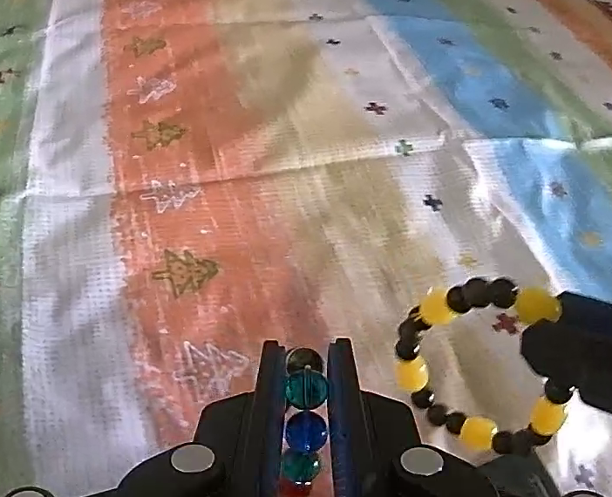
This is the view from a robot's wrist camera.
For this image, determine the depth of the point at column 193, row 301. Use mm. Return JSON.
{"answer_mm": 317}

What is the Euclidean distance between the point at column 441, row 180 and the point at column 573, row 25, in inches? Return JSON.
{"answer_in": 20.7}

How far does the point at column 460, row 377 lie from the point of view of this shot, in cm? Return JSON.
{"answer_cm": 31.0}

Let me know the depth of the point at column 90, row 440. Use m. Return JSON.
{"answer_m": 0.247}

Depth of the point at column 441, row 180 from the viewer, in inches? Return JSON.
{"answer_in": 16.3}

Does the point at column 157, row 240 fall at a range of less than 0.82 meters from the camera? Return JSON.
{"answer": true}

